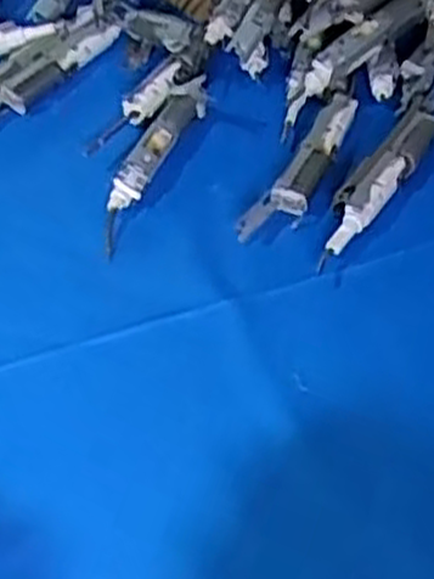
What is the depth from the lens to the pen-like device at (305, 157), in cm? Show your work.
Edge pixels: (352, 96), (243, 242)
True span parallel to the image plane ~ 9.8 cm
Apparent span = sqrt((352 - 243)**2 + (242 - 96)**2) = 182 px
Focal length ~ 910 px
Distance = focal length * true span / apparent span = 910 * 9.8 / 182 = 49.0 cm
